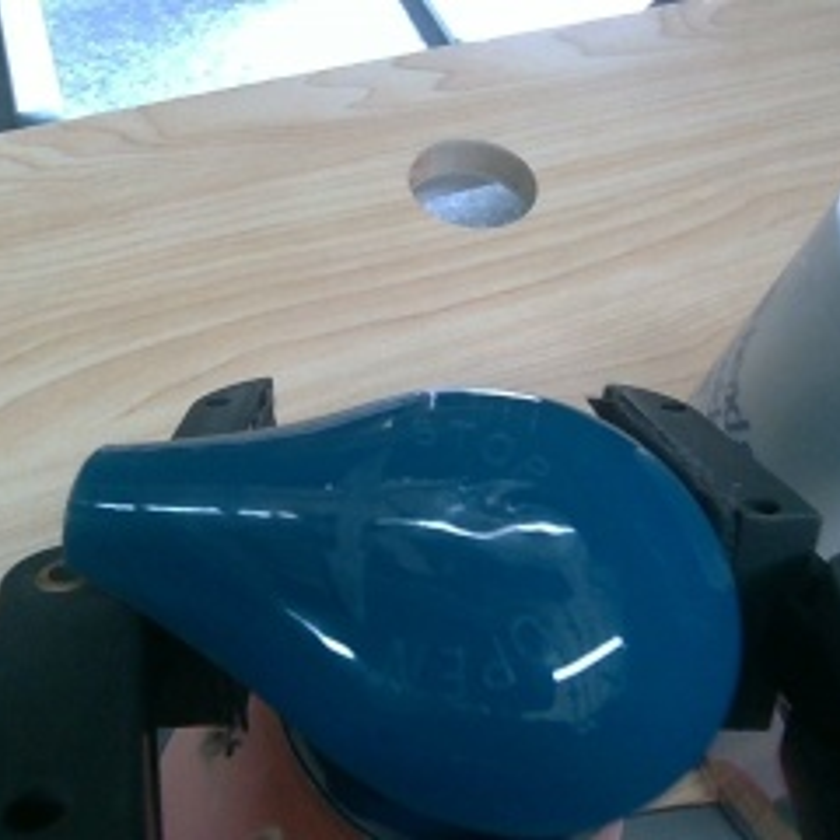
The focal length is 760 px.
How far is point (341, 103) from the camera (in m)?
0.317
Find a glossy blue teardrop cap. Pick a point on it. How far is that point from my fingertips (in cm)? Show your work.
Where the fingertips would meet: pixel (432, 471), depth ≈ 11.4 cm
Glossy blue teardrop cap: pixel (432, 558), depth ≈ 6.9 cm
Forward = object depth - fingertip depth = 6.9 - 11.4 = -4.5 cm
Right of the fingertips ≈ -0.4 cm
Down from the fingertips ≈ 0.5 cm
Straight-line distance = sqrt(forward^2 + right^2 + down^2) = sqrt((-4.5)^2 + (-0.4)^2 + 0.5^2) = 4.5 cm
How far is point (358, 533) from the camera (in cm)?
7.0
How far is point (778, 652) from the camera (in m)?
0.078
